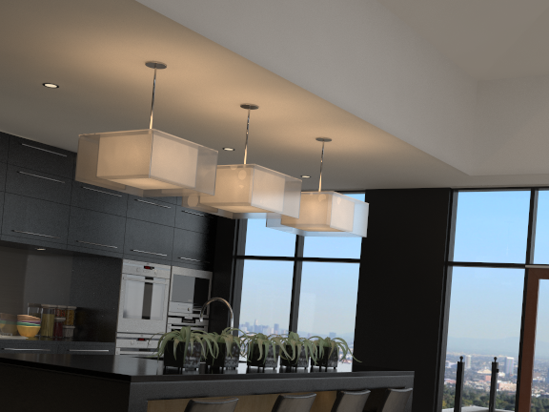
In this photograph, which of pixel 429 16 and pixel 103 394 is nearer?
pixel 103 394

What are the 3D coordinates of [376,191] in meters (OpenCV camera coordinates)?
(1.01, -0.14, 8.34)

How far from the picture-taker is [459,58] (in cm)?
690

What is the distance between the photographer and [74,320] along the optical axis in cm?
837

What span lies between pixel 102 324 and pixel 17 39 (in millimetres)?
4123

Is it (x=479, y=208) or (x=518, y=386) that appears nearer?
(x=518, y=386)

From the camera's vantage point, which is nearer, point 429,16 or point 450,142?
point 429,16

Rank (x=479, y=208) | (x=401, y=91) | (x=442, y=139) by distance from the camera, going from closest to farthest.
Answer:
(x=401, y=91) → (x=442, y=139) → (x=479, y=208)

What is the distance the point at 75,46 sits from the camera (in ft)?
15.1

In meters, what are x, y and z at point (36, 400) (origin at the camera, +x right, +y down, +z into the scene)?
(-1.18, 0.96, 4.08)

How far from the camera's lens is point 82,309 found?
328 inches

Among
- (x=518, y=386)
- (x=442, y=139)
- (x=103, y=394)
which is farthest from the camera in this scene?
(x=518, y=386)

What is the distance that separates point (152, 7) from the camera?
396 centimetres

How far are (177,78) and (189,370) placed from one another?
5.72 ft

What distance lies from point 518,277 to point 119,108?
3.85m

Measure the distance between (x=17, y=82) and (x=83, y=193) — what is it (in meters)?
2.38

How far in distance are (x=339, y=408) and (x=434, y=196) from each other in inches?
129

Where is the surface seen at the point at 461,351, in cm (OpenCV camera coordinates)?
(173, 134, 769)

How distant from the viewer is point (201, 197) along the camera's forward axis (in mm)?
5300

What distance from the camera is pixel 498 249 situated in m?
7.66

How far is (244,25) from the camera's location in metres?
4.55

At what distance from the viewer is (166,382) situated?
396cm

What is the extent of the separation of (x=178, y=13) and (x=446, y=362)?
4801mm
